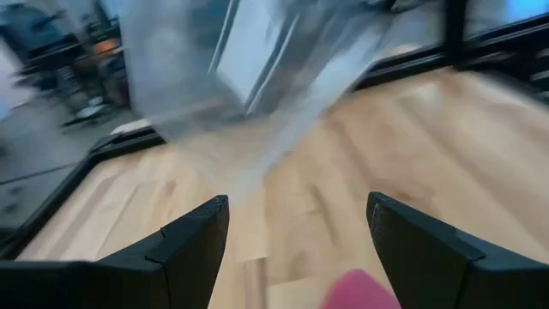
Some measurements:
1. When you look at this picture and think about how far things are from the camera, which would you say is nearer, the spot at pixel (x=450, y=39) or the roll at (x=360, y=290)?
roll at (x=360, y=290)
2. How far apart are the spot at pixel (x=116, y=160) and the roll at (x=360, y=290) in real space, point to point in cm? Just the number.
53.5
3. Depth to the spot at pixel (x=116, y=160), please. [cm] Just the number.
56.7
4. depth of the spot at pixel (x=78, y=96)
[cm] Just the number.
387.7
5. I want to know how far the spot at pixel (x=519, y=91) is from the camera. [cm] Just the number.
38.9
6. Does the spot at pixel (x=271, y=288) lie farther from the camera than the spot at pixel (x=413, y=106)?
no
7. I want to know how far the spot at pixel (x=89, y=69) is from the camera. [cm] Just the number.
376.2
